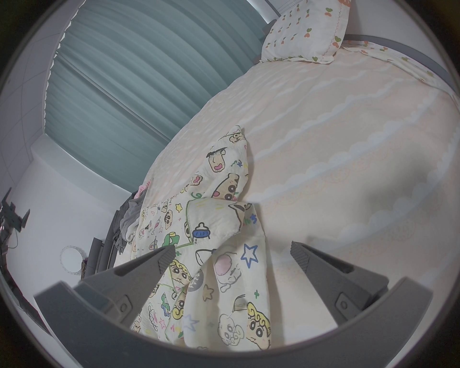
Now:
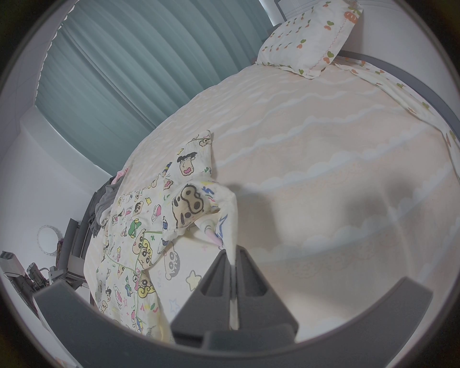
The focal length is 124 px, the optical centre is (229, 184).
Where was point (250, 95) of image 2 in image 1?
[271, 87]
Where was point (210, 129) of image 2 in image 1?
[238, 124]
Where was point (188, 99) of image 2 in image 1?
[199, 108]
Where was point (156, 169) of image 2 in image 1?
[184, 175]
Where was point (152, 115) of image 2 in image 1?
[165, 129]
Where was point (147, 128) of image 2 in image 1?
[162, 141]
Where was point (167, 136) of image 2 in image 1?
[188, 143]
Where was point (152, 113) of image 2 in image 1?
[164, 127]
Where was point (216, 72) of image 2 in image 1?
[221, 77]
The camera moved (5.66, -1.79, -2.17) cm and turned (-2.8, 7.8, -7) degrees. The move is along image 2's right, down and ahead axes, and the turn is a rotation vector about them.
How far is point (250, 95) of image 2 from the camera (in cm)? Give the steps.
Same point in image 1: (271, 87)
Lens distortion: too large to triangulate
Depth by eye ≈ 32.5 cm
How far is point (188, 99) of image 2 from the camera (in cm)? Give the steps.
Same point in image 1: (199, 108)
Lens distortion: too large to triangulate
Depth by eye ≈ 115.8 cm
